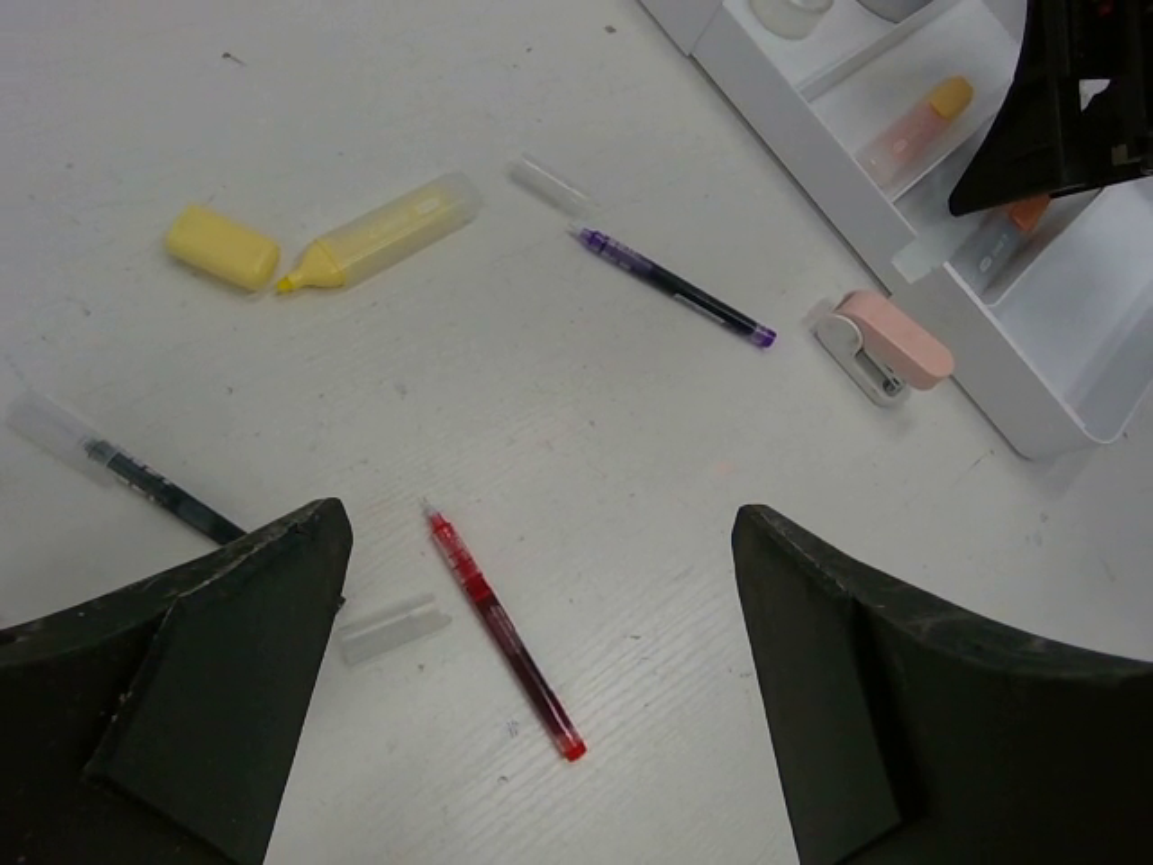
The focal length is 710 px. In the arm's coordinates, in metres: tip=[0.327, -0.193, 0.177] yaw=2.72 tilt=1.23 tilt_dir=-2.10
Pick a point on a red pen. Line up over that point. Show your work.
Red pen: at (458, 559)
Spot straight below the gripper: (432, 597)
Offset right in the picture ≈ 0.009 m
Offset up in the picture ≈ 0.016 m
Picture right, in the arm's axes = (cos(yaw), sin(yaw)) = (cos(2.72), sin(2.72)) = (-0.912, 0.409)
Picture up, in the arm's axes = (-sin(yaw), cos(yaw)) = (-0.409, -0.912)
Move = offset right · picture right + offset up · picture up = 0.009 · (-0.912, 0.409) + 0.016 · (-0.409, -0.912) = (-0.015, -0.011) m
New position = tip + move = (0.327, -0.193) + (-0.015, -0.011) = (0.312, -0.204) m
Length of the move = √((-0.015)² + (-0.011)²) = 0.019 m
Lined up before the move (within 0.02 m)? 0.019 < 0.02, so yes
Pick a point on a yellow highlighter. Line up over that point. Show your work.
Yellow highlighter: at (399, 229)
Spot straight below the gripper: (432, 597)
Offset right in the picture ≈ -0.029 m
Offset up in the picture ≈ 0.161 m
Picture right, in the arm's axes = (cos(yaw), sin(yaw)) = (cos(2.72), sin(2.72)) = (-0.912, 0.409)
Picture up, in the arm's axes = (-sin(yaw), cos(yaw)) = (-0.409, -0.912)
Move = offset right · picture right + offset up · picture up = -0.029 · (-0.912, 0.409) + 0.161 · (-0.409, -0.912) = (-0.039, -0.159) m
New position = tip + move = (0.327, -0.193) + (-0.039, -0.159) = (0.288, -0.352) m
Length of the move = √((-0.039)² + (-0.159)²) = 0.164 m
Lined up before the move (within 0.02 m)? 0.164 ≥ 0.02, so no
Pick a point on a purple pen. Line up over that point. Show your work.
Purple pen: at (602, 244)
Spot straight below the gripper: (432, 597)
Offset right in the picture ≈ 0.072 m
Offset up in the picture ≈ 0.177 m
Picture right, in the arm's axes = (cos(yaw), sin(yaw)) = (cos(2.72), sin(2.72)) = (-0.912, 0.409)
Picture up, in the arm's axes = (-sin(yaw), cos(yaw)) = (-0.409, -0.912)
Move = offset right · picture right + offset up · picture up = 0.072 · (-0.912, 0.409) + 0.177 · (-0.409, -0.912) = (-0.138, -0.132) m
New position = tip + move = (0.327, -0.193) + (-0.138, -0.132) = (0.189, -0.325) m
Length of the move = √((-0.138)² + (-0.132)²) = 0.191 m
Lined up before the move (within 0.02 m)? 0.191 ≥ 0.02, so no
